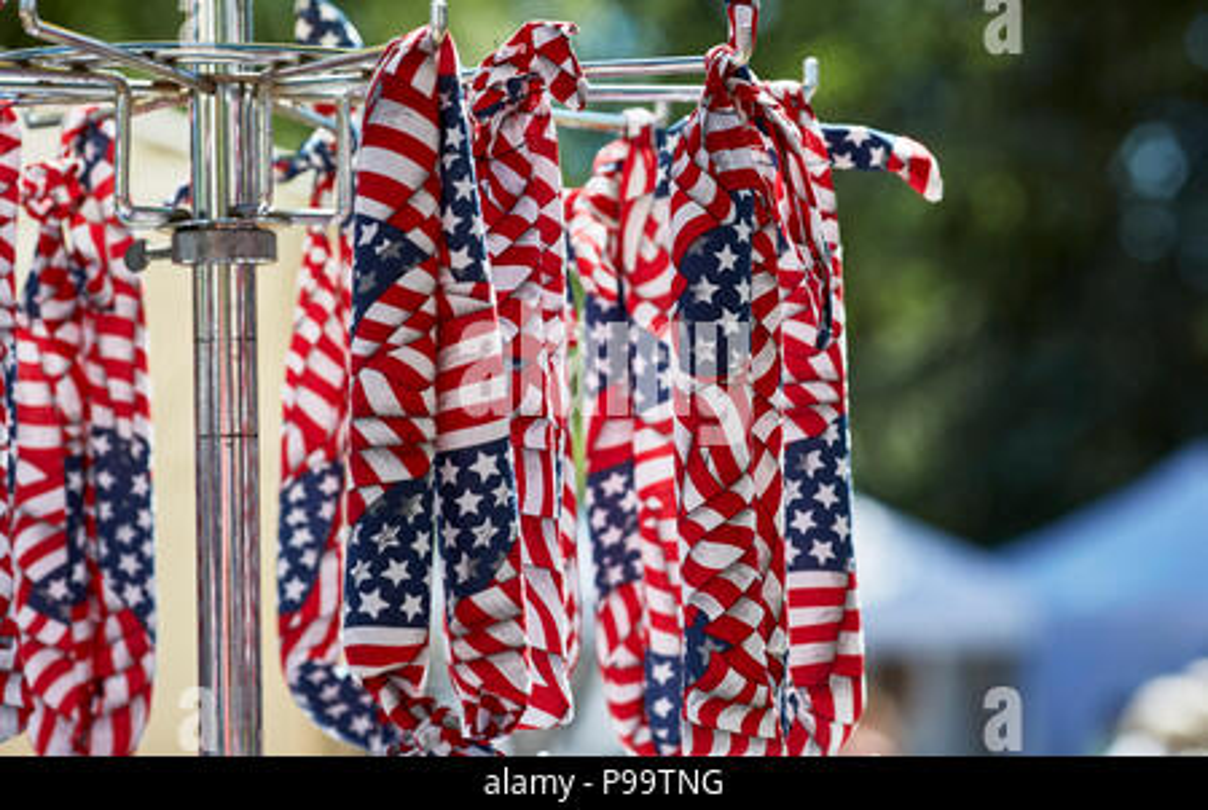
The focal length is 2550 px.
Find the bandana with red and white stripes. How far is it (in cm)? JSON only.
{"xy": [532, 317], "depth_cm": 111.5}
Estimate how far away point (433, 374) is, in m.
1.056
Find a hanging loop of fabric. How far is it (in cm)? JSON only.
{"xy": [428, 422], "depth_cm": 105.3}
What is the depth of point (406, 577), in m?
1.046
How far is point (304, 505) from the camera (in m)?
1.315
